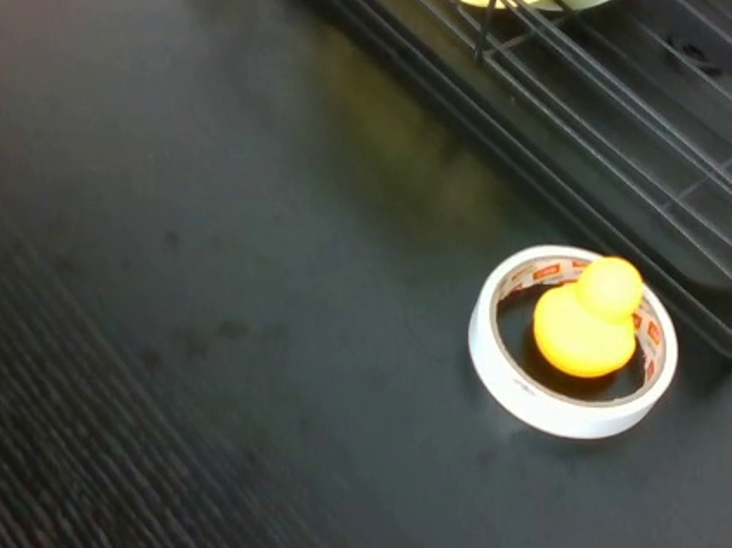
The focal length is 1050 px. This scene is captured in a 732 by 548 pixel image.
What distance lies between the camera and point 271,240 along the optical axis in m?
0.48

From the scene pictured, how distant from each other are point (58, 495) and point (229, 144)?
0.627 ft

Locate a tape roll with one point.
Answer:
(536, 403)

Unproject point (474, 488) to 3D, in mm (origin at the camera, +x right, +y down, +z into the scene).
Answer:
(44, 87, 420)

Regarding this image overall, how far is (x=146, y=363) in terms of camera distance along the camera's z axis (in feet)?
1.41

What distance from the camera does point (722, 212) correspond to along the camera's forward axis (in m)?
0.53

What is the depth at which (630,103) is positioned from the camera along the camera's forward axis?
1.845ft

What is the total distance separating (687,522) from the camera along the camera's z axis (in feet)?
1.40

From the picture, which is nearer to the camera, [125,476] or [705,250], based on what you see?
[125,476]

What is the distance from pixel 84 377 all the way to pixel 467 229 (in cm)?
19.0

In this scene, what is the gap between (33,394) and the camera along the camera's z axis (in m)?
0.41

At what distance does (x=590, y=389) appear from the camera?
1.503 feet

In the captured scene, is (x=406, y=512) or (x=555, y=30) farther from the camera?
(x=555, y=30)

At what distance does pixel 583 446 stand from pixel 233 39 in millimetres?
275

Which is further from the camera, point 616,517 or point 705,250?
point 705,250

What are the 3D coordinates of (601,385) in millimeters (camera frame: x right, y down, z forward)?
(104, 50, 460)

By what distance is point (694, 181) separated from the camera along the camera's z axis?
53.7cm

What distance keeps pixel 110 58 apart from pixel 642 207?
269 mm
